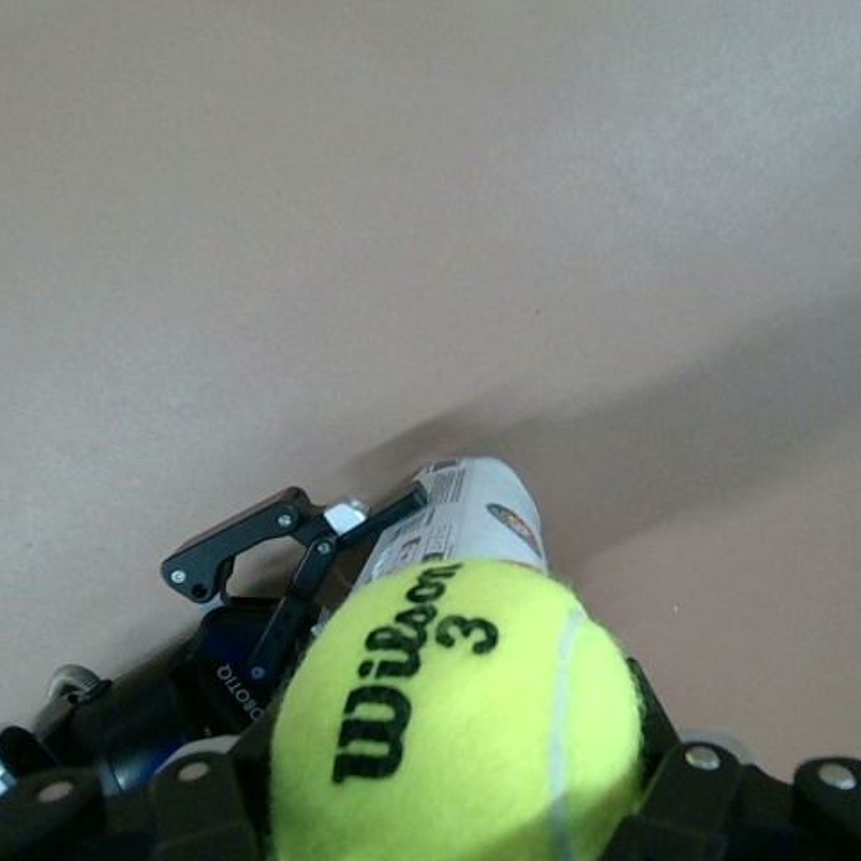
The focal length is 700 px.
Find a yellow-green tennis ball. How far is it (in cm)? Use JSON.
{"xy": [460, 716], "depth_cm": 10.2}
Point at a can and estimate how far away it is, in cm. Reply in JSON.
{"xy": [479, 515], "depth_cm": 25.8}
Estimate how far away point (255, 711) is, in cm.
26.8
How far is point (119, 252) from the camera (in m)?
0.355
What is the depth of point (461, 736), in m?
0.100
